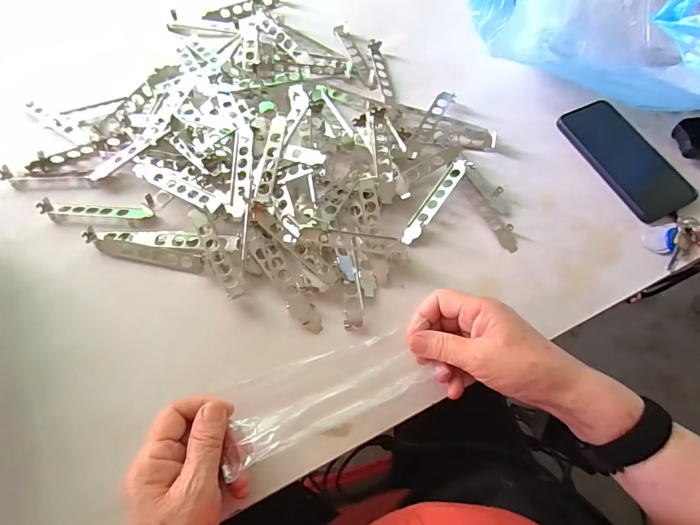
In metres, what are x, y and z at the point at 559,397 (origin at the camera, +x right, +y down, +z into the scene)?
(0.159, 0.103, 0.302)

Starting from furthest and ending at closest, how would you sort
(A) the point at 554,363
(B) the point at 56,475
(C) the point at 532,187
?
(C) the point at 532,187
(B) the point at 56,475
(A) the point at 554,363

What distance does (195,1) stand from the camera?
0.572 meters

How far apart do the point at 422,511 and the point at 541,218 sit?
0.321m

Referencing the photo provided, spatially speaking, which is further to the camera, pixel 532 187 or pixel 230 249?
pixel 532 187

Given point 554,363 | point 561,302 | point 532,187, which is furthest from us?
point 532,187

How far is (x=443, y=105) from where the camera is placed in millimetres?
503

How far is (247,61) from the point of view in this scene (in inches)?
20.34

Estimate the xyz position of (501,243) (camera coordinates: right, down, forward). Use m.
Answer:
(0.165, -0.021, 0.435)

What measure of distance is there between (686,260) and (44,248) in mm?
685

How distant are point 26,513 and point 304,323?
0.882ft

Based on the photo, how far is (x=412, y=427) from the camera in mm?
609

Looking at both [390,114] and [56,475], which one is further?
[390,114]

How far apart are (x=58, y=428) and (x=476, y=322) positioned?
0.379 metres

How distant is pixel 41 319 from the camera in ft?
1.268

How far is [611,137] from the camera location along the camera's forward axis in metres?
0.507

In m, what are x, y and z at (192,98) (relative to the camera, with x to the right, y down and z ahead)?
(-0.196, -0.204, 0.495)

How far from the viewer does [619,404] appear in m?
0.289

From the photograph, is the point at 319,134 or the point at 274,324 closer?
the point at 274,324

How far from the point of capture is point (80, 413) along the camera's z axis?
1.198ft

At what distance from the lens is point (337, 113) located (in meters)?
0.501

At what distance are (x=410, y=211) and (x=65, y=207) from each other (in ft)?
1.257

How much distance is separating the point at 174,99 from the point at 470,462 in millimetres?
561
